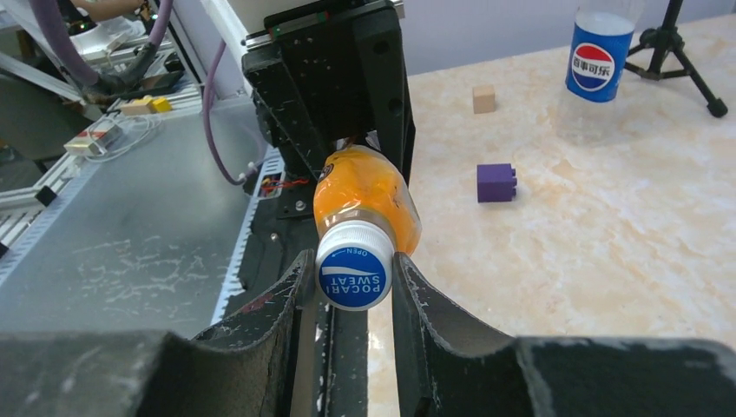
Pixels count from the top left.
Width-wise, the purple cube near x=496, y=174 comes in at 4.2 centimeters.
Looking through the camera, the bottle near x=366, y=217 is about 14.9 centimeters away.
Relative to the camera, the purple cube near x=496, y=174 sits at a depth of 42.3 centimeters.
